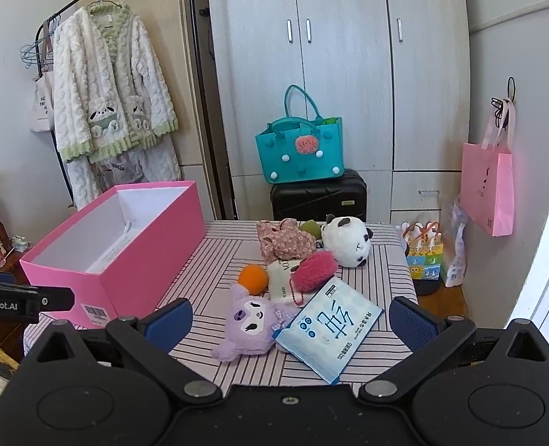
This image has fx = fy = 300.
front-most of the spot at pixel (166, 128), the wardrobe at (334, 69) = the wardrobe at (334, 69)
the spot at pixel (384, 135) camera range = 1.16 m
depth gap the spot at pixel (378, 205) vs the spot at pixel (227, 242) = 0.75 m
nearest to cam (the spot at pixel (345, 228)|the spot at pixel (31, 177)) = the spot at pixel (345, 228)
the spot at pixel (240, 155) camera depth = 1.29 m
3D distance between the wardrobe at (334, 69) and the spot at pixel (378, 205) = 0.62 m
